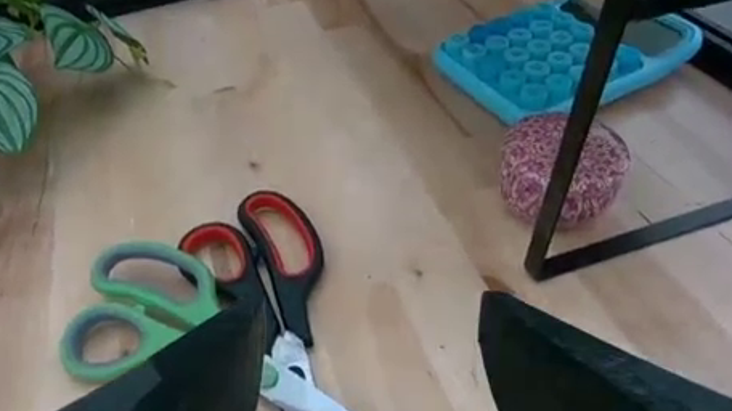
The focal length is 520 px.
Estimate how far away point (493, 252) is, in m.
0.278
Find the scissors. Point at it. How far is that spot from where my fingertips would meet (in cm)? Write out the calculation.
Where the fingertips would meet: pixel (371, 313), depth ≈ 10.9 cm
Scissors: pixel (138, 301), depth ≈ 26.0 cm
Forward = object depth - fingertip depth = 26.0 - 10.9 = 15.1 cm
Right of the fingertips ≈ -10.2 cm
Down from the fingertips ≈ 2.0 cm
Straight-line distance = √(forward² + right² + down²) = √(15.1² + (-10.2)² + 2.0²) = 18.3 cm
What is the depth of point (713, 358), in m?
0.228
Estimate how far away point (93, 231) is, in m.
0.316
